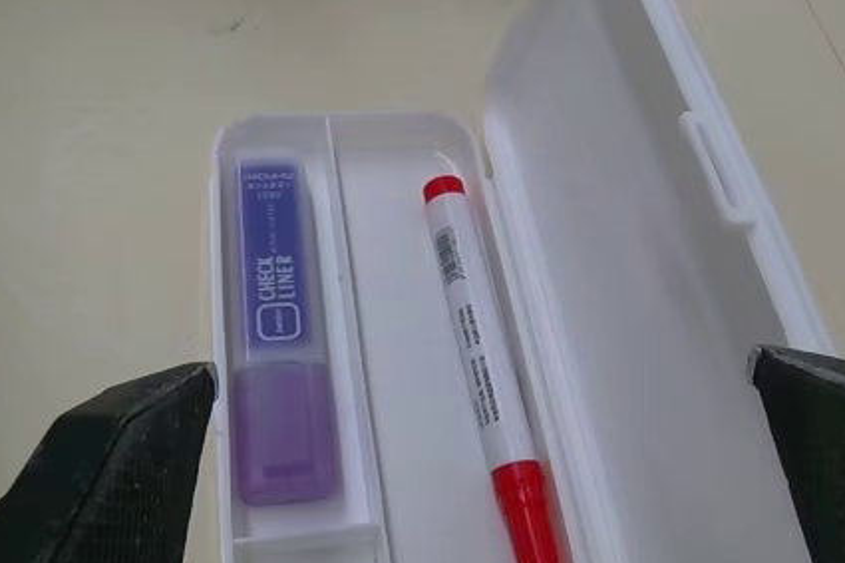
Is the purple marker at <283, 384>'s width under 4.6 cm? Reply YES or NO.
YES
Work out which of the red marker at <468, 285> and the purple marker at <283, 384> is closer to the camera.
the purple marker
Measure the straight-line distance from the purple marker at <283, 384> to the red marker at <468, 285>. Round it.
~7 cm
